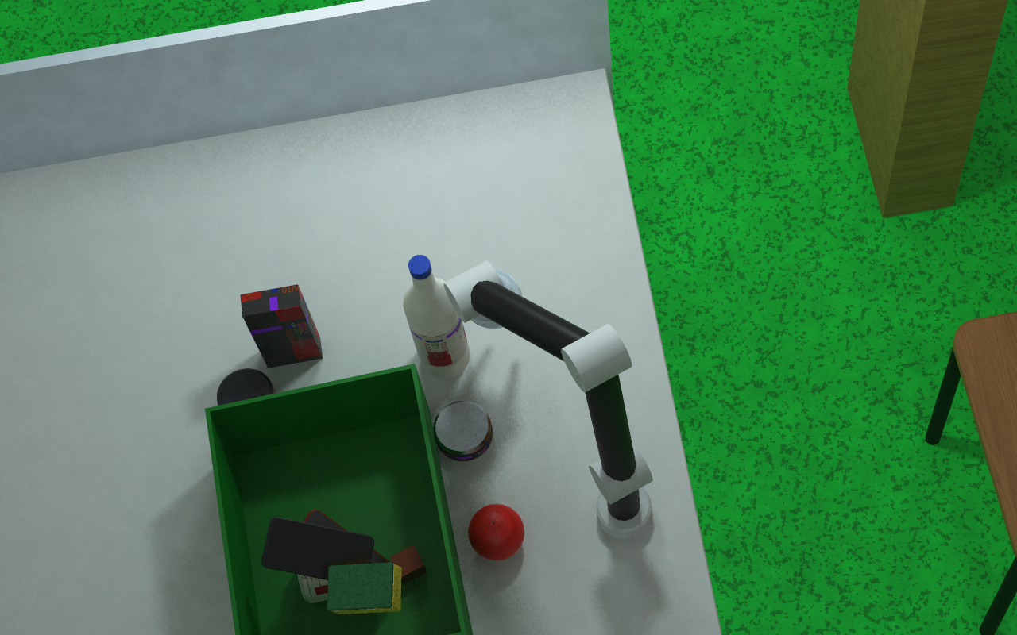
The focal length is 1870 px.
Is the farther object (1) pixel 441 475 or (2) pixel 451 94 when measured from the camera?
(2) pixel 451 94

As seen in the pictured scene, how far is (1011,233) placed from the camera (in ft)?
12.167

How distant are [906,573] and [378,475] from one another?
118.1 centimetres

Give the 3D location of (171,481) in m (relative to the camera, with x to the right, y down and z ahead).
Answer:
(-0.497, 0.242, 2.756)

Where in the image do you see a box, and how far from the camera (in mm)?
(281, 325), 2704 mm

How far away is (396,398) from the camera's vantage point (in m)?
2.693

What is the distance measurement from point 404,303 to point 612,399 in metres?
0.435

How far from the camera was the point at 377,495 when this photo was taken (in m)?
2.715

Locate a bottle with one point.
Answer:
[435,323]

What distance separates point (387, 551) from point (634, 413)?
1.351 ft

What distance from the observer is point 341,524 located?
270.1 cm

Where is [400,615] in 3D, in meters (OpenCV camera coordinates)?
(-0.153, 0.420, 2.635)

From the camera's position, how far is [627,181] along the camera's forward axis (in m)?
2.909

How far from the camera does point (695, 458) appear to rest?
3.561 metres

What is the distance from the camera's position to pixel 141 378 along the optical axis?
9.296 ft

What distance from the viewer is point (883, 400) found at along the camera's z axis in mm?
3580

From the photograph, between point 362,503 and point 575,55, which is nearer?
point 362,503

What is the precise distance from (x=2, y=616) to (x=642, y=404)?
38.32 inches
